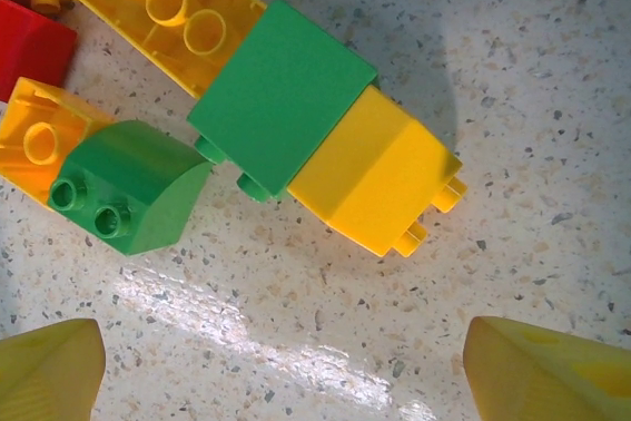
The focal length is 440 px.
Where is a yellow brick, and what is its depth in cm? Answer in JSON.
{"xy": [377, 172], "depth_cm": 10.0}
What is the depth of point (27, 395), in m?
0.07
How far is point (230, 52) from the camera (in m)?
0.12
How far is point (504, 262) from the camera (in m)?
0.12
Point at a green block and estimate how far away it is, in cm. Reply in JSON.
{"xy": [130, 183], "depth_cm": 12.1}
